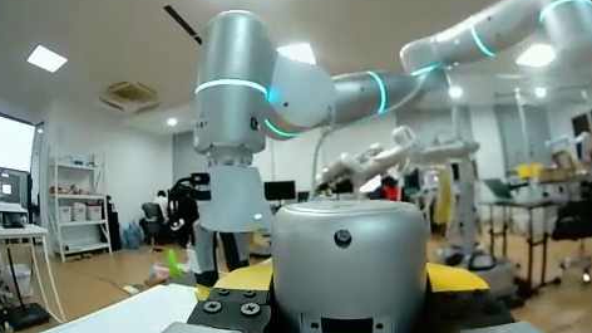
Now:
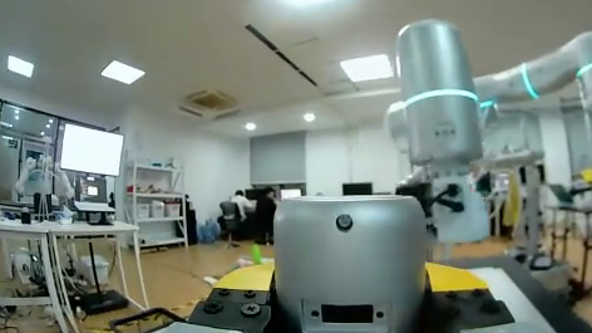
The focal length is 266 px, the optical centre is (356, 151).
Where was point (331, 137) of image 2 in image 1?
hidden
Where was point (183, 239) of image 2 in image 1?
[107, 244]
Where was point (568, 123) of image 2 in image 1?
[502, 121]
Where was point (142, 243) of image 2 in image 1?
[66, 249]
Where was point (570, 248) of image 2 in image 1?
[510, 244]
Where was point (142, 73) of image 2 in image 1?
[65, 60]
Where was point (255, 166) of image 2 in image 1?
[177, 165]
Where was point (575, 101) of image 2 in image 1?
[509, 96]
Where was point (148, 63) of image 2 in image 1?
[71, 46]
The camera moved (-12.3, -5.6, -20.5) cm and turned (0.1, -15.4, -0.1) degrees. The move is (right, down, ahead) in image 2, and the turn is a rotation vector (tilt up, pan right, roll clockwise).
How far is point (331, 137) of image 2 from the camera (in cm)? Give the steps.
Match in image 1: hidden, so can't triangulate
Estimated depth ≈ 558.9 cm
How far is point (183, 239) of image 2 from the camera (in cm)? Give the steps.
Match in image 1: (107, 244)
Lens distortion: too large to triangulate
Estimated depth ≈ 394.7 cm
